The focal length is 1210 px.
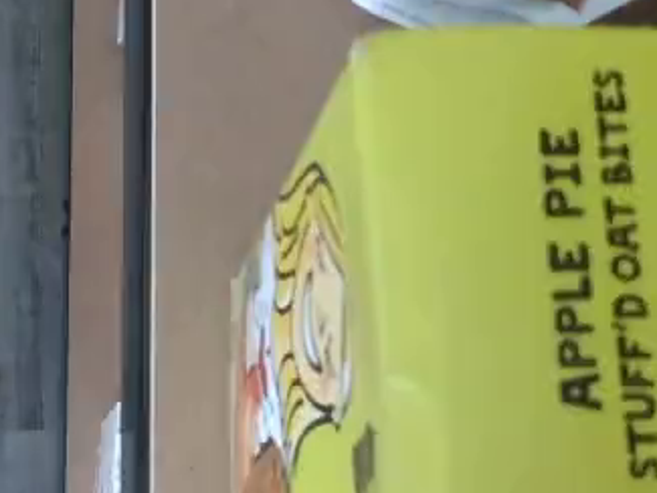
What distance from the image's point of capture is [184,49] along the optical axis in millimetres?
286

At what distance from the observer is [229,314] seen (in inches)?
10.73

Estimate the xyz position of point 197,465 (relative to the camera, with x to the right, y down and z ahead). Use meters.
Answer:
(-0.029, 0.048, 0.265)

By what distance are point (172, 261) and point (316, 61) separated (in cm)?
6.0

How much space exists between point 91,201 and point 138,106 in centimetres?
64.9

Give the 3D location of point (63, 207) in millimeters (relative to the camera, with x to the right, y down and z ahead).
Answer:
(-222, -33, 1007)

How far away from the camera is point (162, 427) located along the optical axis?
0.872 feet

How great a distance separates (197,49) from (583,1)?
8.9cm

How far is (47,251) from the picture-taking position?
99.5cm

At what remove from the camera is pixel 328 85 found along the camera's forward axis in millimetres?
291

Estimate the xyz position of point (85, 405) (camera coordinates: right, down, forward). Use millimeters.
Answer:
(-183, 120, 906)

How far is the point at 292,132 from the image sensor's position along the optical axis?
0.29 m

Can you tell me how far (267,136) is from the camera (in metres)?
0.29

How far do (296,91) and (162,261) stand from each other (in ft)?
0.17

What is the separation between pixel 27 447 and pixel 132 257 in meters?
0.70

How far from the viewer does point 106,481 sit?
76.2 centimetres

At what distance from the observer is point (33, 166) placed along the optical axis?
3.305 feet
